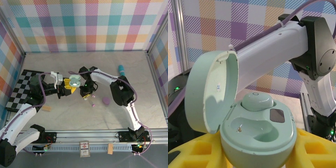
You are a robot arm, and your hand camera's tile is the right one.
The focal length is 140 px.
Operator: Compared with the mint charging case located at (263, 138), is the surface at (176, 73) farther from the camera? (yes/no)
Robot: Yes.
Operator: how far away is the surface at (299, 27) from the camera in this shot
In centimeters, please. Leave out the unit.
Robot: 21.4
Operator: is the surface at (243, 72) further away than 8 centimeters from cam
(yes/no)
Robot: Yes.
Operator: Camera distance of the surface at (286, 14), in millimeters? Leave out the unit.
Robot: 263
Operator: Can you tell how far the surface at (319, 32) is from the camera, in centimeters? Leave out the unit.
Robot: 21.4
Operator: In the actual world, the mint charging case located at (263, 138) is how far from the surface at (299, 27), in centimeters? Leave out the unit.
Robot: 20.0
